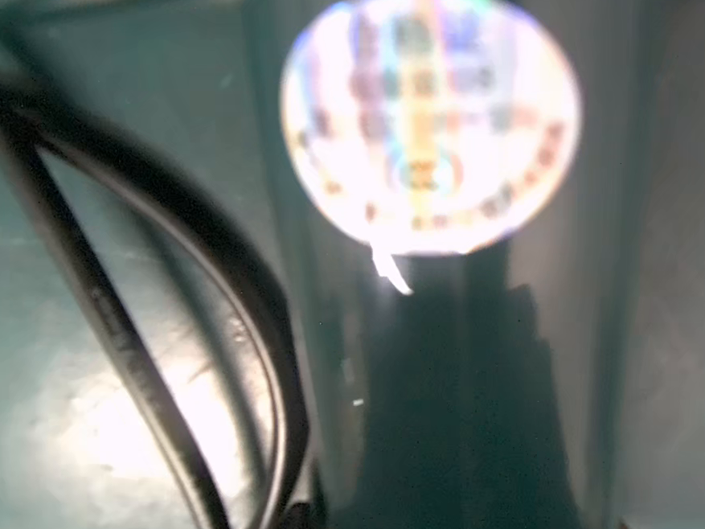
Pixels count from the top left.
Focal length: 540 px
Operator: What's the distance between the spot at pixel (178, 310) and the spot at pixel (32, 499)? Report lengths in metres.
Robot: approximately 0.048 m
Operator: Is it the case that the spot at pixel (32, 499) lies farther from the camera than the spot at pixel (43, 174)? Write 1 for yes and 0 for no.
Robot: 1
Operator: Measure how far the spot at pixel (10, 463) and the spot at pixel (7, 128) are from each other. Report lengths in metres.
Robot: approximately 0.061 m
Operator: How far does the spot at pixel (10, 463) lie from the point of view of this shot? Report lengths in metres.
Robot: approximately 0.114 m
Operator: Going by depth from the camera, is the spot at pixel (178, 310) the nearer one relative to the spot at pixel (675, 52)? Write 1 for yes and 0 for no.
Robot: 0
Operator: distance from camera to the spot at pixel (675, 235)? Report lengths in metres.
Robot: approximately 0.082 m
